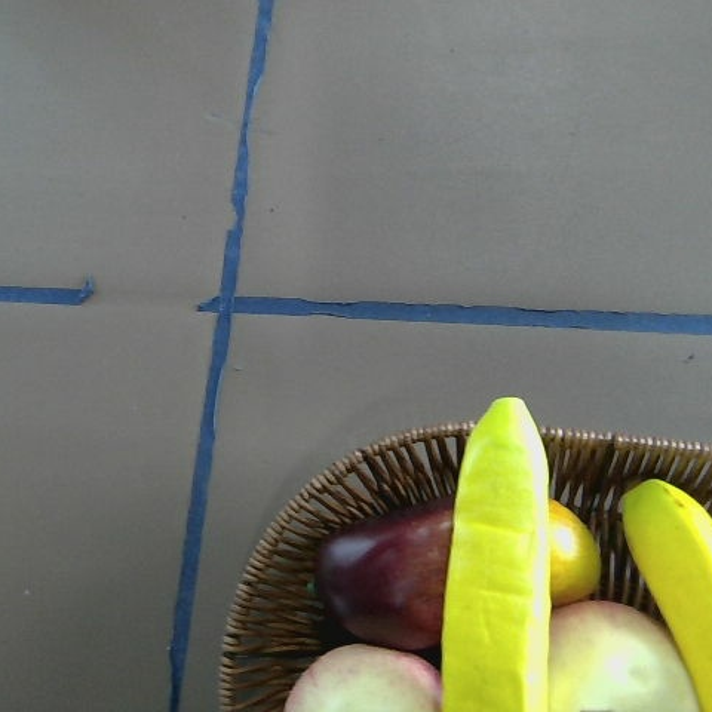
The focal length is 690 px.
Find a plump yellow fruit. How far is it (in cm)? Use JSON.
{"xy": [494, 663], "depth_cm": 23.8}
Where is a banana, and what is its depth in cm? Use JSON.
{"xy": [705, 594], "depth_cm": 25.1}
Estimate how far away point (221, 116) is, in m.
0.420
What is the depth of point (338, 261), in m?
0.385
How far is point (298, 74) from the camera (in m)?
0.414
